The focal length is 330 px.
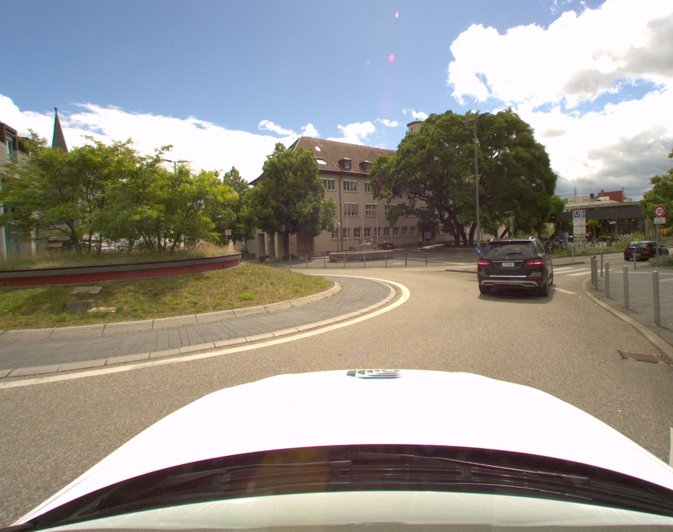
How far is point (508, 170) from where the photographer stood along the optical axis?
103ft

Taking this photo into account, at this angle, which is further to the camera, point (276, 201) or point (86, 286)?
point (276, 201)

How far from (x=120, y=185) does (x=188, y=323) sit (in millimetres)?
5825

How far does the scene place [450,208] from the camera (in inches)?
1578

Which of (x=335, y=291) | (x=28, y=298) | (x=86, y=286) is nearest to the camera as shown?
(x=28, y=298)

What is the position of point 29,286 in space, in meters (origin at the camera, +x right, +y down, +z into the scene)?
(-7.12, 0.44, 8.53)

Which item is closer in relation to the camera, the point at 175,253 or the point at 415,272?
the point at 175,253

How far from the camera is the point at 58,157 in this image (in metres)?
9.85

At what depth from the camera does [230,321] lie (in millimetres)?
7394

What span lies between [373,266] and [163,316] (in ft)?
59.9

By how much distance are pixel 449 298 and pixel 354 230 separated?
131 feet

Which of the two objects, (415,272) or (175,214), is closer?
(175,214)

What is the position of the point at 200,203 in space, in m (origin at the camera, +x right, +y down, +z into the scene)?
(-3.86, -1.80, 9.82)

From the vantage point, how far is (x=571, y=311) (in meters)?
6.82

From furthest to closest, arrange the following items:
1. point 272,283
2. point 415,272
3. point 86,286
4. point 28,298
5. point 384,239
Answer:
point 384,239
point 415,272
point 272,283
point 86,286
point 28,298

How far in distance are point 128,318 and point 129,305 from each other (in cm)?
62

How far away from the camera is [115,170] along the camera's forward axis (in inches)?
362

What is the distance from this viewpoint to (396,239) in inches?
2075

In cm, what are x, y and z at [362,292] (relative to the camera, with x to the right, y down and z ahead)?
(91, 85, 1101)

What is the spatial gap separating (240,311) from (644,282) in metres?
13.0

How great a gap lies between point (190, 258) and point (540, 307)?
950 cm

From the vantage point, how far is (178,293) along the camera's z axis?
333 inches

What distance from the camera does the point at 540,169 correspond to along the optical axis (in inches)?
1283
